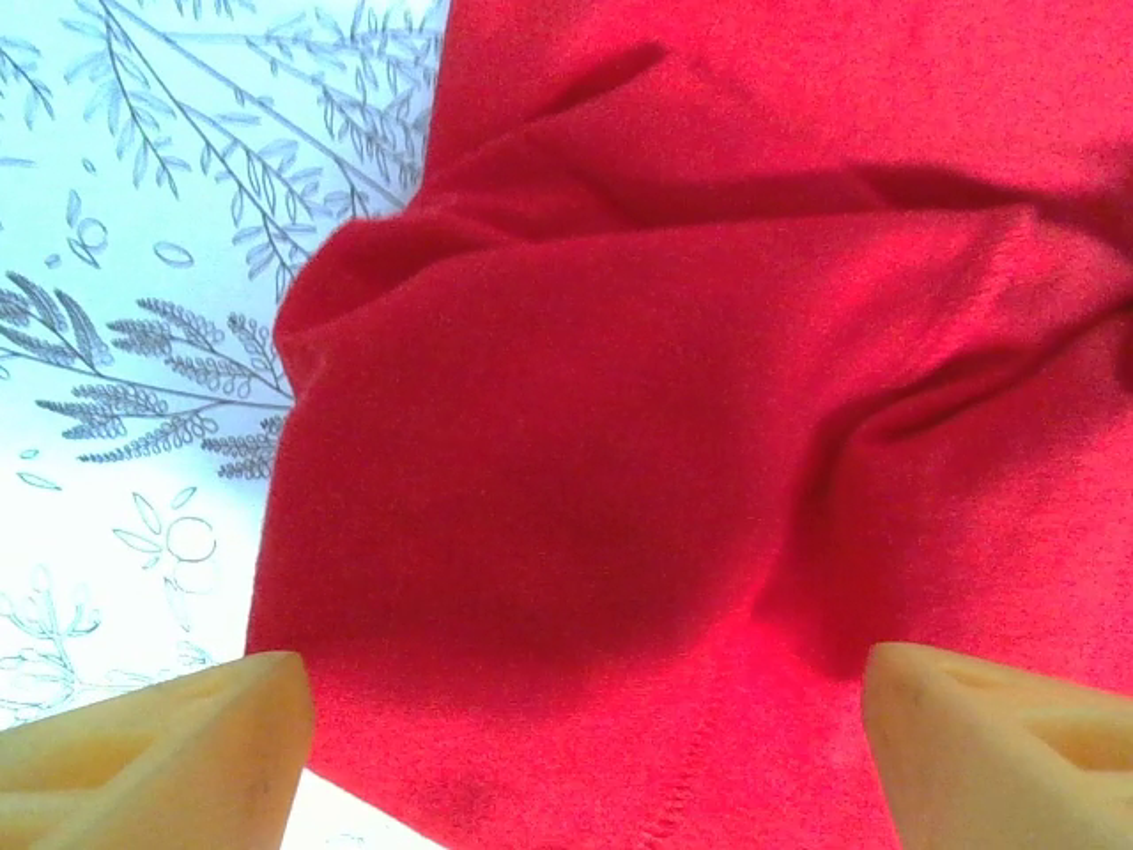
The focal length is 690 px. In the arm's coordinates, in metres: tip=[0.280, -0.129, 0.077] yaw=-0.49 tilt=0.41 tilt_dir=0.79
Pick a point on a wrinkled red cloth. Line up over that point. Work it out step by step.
Wrinkled red cloth: pixel (673, 445)
Spot straight below the gripper: (574, 641)
Error right in the image ≈ 0.018 m
Error up in the image ≈ 0.029 m
Image right, in the arm's axes = (cos(yaw), sin(yaw)) = (cos(-0.49), sin(-0.49)) = (0.882, -0.471)
Image up, in the arm's axes = (-sin(yaw), cos(yaw)) = (0.471, 0.882)
Move = error right · image right + error up · image up = 0.018 · (0.882, -0.471) + 0.029 · (0.471, 0.882) = (0.030, 0.017) m
New position = tip + move = (0.280, -0.129) + (0.030, 0.017) = (0.310, -0.112) m
Distance to move = √(0.030² + 0.017²) = 0.034 m
Lined up before moving (within 0.02 m)? 0.034 ≥ 0.02, so no
